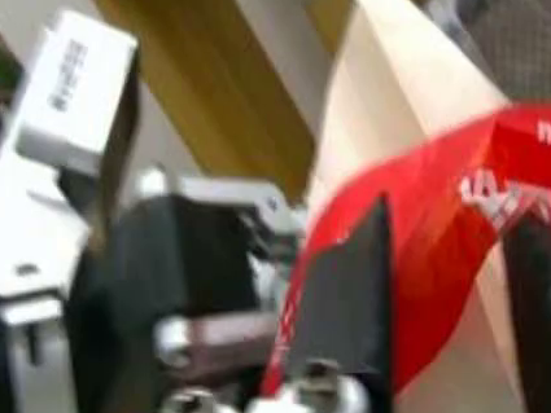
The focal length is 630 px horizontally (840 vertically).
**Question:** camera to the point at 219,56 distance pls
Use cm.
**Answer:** 168.2

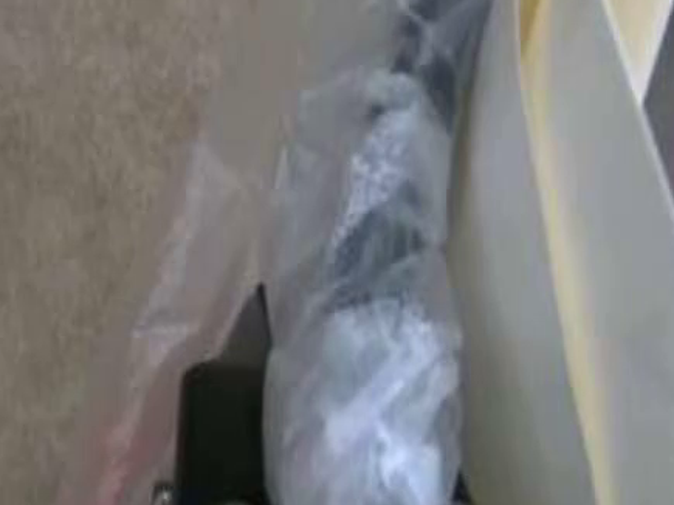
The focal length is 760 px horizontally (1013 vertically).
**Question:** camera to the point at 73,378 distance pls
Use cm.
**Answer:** 47.6

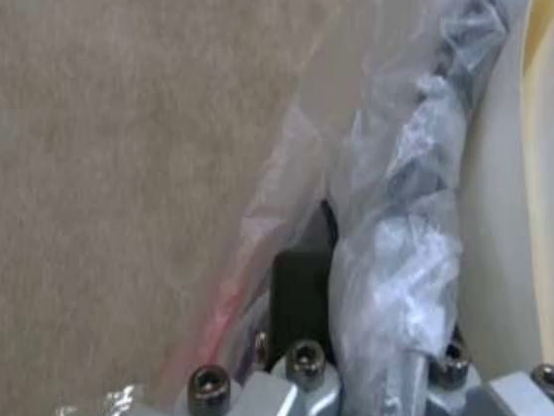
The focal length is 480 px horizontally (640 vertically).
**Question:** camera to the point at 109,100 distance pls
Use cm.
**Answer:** 53.5

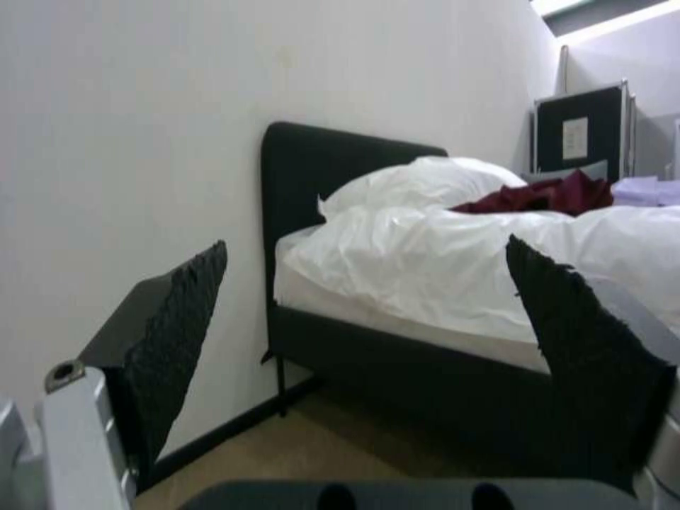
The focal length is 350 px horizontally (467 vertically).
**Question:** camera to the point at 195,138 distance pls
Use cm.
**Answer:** 103.3

